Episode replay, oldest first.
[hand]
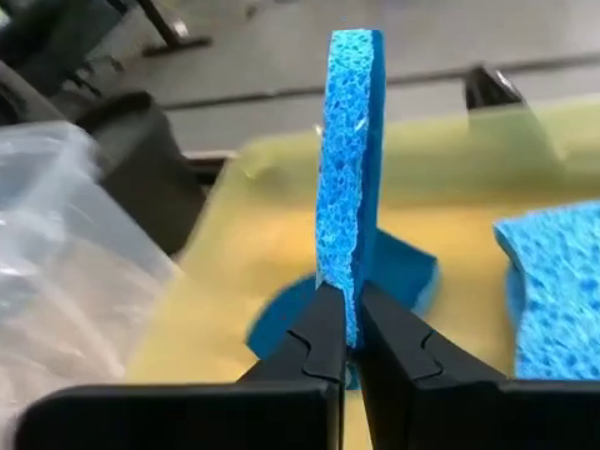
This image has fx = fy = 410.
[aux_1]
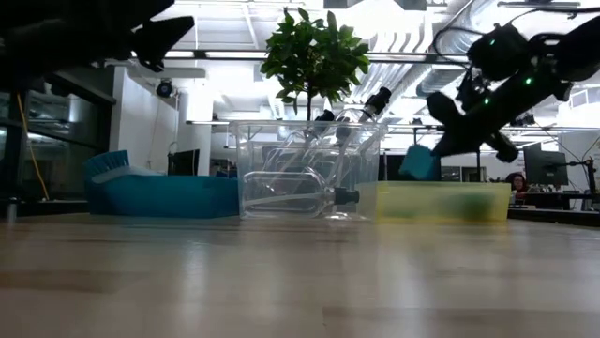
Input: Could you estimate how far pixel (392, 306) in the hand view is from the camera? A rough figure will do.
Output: 86 mm.
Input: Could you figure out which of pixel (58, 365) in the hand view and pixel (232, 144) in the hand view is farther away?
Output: Pixel (232, 144) in the hand view.
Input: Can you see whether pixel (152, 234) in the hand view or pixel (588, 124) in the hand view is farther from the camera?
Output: Pixel (152, 234) in the hand view.
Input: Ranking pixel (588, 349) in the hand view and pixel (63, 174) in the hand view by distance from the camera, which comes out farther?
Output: Pixel (63, 174) in the hand view.
